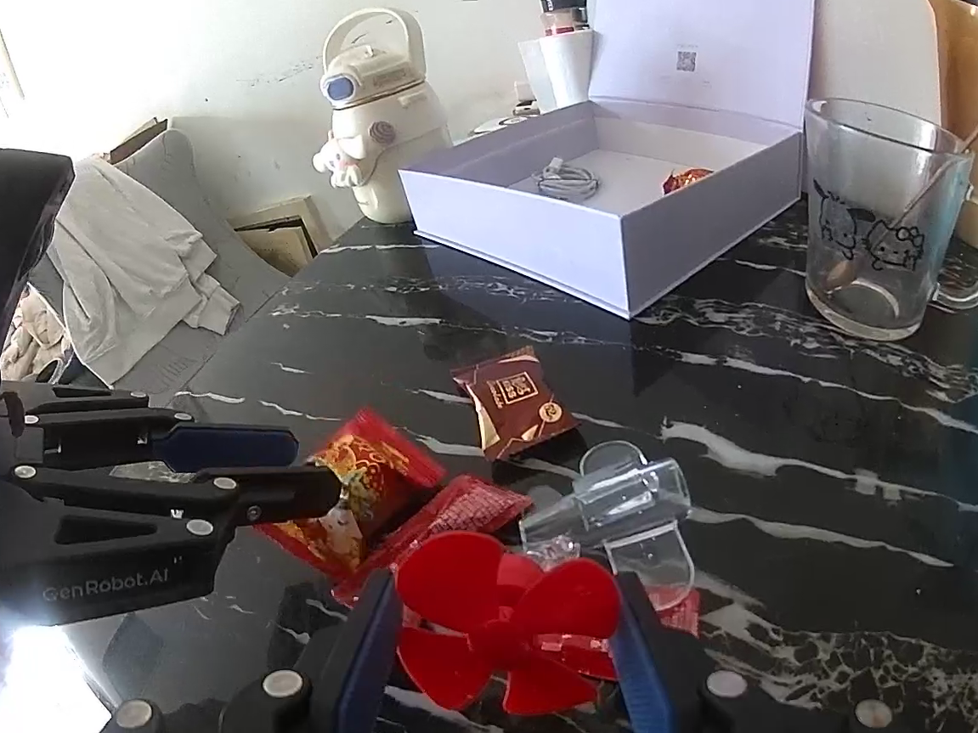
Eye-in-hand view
Scanning the photo from top to bottom, which of the red plastic fan-shaped toy or the dark red packet located at [520, 411] would you reach first? the dark red packet
Would the dark red packet located at [520, 411] need a longer hook than the red plastic fan-shaped toy to pull it in to the camera? yes
If an editor dragged the two together until they overlapped, respecting occlusion by depth, which of the dark red packet located at [520, 411] or the red plastic fan-shaped toy would get covered? the dark red packet
